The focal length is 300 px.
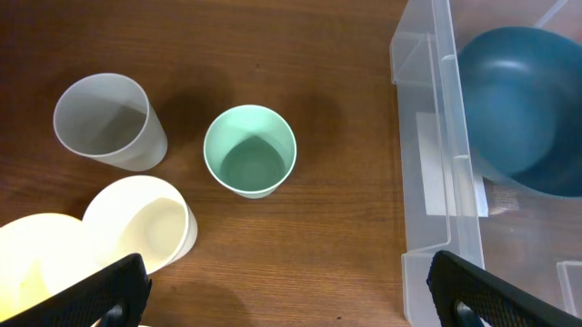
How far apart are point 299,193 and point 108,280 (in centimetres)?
25.3

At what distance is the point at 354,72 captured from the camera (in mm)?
374

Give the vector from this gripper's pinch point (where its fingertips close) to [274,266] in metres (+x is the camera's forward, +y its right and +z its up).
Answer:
(0.204, -0.017, -0.070)

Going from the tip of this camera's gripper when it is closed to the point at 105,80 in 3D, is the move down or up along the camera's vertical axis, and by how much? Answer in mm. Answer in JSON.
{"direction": "up", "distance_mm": 108}

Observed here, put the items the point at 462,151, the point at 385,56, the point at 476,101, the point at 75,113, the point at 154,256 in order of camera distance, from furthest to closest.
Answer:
the point at 385,56
the point at 476,101
the point at 154,256
the point at 75,113
the point at 462,151

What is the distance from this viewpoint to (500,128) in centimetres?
35.2

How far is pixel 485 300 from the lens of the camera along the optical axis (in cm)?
7.0

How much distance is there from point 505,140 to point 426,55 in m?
0.169

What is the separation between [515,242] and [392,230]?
13.8 cm

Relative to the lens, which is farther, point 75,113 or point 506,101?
point 506,101

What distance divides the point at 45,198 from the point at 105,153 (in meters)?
0.079

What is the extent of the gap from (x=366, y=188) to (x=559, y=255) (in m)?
0.222

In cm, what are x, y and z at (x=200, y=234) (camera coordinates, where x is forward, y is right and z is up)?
(30.4, -9.4, -7.2)

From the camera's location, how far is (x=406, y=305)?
290 millimetres

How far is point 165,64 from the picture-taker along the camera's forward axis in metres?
0.361

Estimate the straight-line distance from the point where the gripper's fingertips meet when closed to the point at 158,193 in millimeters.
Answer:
201

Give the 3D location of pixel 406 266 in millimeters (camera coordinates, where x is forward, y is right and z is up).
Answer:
(295, 116, -103)

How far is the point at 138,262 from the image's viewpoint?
0.090 meters

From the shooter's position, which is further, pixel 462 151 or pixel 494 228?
pixel 494 228

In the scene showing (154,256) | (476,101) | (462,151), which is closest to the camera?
(462,151)

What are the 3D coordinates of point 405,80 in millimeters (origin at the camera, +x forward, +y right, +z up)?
(340, 131, 98)

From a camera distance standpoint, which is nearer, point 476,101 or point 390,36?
point 476,101

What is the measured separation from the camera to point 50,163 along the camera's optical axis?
0.315 metres

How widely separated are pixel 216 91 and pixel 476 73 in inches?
12.34

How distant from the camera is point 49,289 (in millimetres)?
277

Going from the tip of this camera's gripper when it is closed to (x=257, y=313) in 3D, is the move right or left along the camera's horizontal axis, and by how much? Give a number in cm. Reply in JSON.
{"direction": "left", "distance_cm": 3.2}

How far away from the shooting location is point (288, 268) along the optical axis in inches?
11.78
